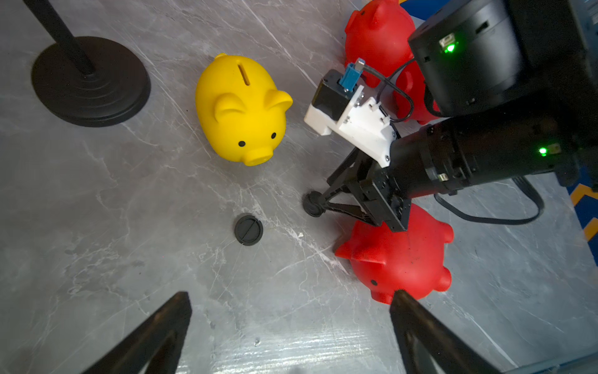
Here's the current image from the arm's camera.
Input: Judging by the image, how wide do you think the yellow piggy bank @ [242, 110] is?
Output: 10.0 cm
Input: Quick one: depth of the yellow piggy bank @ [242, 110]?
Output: 20.1 cm
